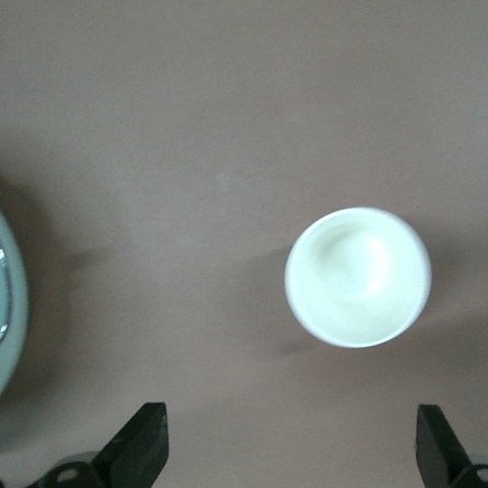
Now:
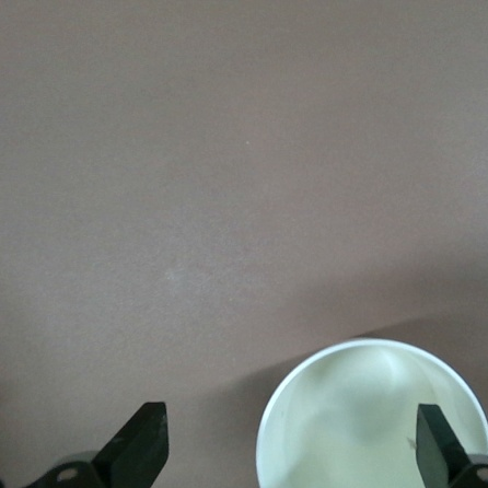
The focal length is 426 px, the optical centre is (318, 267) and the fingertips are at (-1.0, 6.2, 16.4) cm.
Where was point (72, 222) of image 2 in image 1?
[148, 134]
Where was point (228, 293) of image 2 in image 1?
[262, 193]
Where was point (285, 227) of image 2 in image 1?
[305, 146]
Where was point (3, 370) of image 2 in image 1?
[101, 239]
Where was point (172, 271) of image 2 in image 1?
[221, 174]
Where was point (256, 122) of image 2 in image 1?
[287, 65]
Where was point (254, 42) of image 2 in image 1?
[287, 3]
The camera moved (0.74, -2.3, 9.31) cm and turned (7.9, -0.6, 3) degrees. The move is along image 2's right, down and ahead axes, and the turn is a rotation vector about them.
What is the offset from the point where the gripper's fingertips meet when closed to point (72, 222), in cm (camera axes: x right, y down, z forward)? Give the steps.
Match in image 1: (148, 134)
Lens distortion: small
Corrected for the turn = (148, 134) rotated by (-7.9, 0.6, -3) degrees = (153, 205)
Shift in x = 153 - 72 = 81 px
Pixels from centre = 153 - 318 = -165 px
Depth = (focal length × move right - pixels from centre × move ahead) / shift = (426 × 0.74 - (-165) × 9.31) / 81 = (315.24 - (-1536.15)) / 81 = 1851.39 / 81 = 22.9 cm
Right of the camera = (x - centre x) × depth / focal length = (72 - 318) × 22.9 / 426 = -13.2 cm
Down from the camera = (y - centre y) × depth / focal length = (222 - 267) × 22.9 / 426 = -2.4 cm
From the fingertips = (right, down, depth) - fingertips = (-13.2, -2.4, 22.9) - (-1.0, 6.2, 16.4) = (-12.2, -8.6, 6.5) cm
Is that point where the fingertips would close? no
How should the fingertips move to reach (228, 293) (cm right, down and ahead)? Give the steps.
Match in image 1: (262, 193)
Lens distortion: small
Corrected for the turn = (262, 193) rotated by (-7.9, 0.6, -3) degrees = (265, 255)
Shift in y = 255 - 293 = -38 px
Pixels from centre = 255 - 267 = -12 px
Depth = (focal length × move down - pixels from centre × move ahead) / shift = (426 × (-2.3) - (-12) × 9.31) / (-38) = (-979.8 - (-111.72)) / (-38) = -868.08 / (-38) = 22.8 cm
Right of the camera = (x - centre x) × depth / focal length = (228 - 318) × 22.8 / 426 = -4.8 cm
Down from the camera = (y - centre y) × depth / focal length = (293 - 267) × 22.8 / 426 = 1.4 cm
From the fingertips = (right, down, depth) - fingertips = (-4.8, 1.4, 22.8) - (-1.0, 6.2, 16.4) = (-3.8, -4.8, 6.4) cm
Is that point where the fingertips would close? no
